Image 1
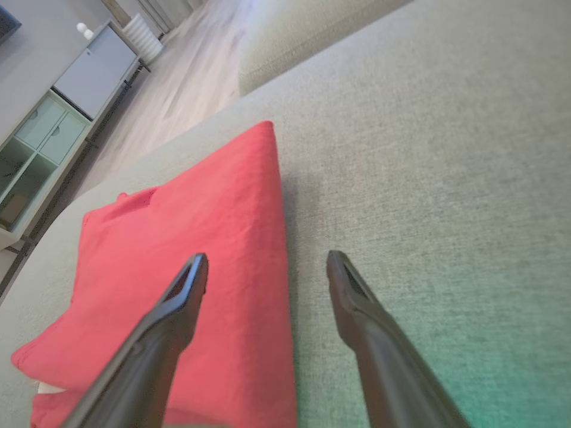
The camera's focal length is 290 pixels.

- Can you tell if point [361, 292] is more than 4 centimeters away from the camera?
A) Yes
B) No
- A) Yes
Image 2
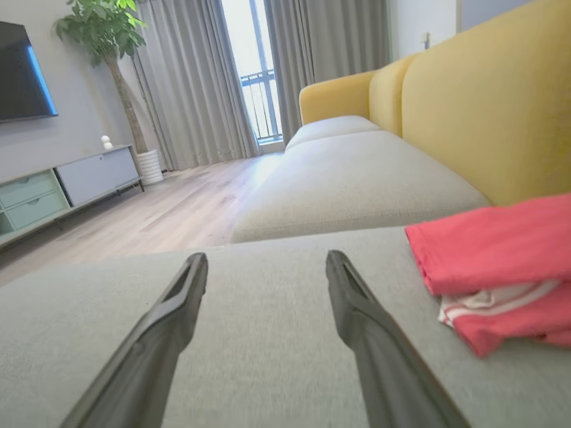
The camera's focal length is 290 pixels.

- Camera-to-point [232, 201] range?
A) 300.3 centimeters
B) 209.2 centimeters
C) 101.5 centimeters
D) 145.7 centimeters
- B) 209.2 centimeters
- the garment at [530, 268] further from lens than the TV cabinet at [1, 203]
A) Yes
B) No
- B) No
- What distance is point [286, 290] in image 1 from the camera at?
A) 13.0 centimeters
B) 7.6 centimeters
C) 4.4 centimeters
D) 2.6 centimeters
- A) 13.0 centimeters
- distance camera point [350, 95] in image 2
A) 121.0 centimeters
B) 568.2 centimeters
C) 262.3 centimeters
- C) 262.3 centimeters
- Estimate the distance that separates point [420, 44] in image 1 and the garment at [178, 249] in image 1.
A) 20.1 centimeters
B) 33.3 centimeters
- A) 20.1 centimeters
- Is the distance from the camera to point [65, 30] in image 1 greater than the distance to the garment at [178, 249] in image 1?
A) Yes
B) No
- A) Yes
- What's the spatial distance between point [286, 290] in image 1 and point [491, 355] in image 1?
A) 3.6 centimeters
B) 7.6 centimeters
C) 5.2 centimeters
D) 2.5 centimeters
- B) 7.6 centimeters
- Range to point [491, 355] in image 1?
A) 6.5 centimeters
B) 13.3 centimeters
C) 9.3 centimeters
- C) 9.3 centimeters
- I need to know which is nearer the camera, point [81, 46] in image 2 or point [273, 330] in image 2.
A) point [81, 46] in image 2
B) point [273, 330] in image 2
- B) point [273, 330] in image 2
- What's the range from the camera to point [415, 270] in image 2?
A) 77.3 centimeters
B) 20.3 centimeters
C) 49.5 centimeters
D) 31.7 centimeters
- D) 31.7 centimeters
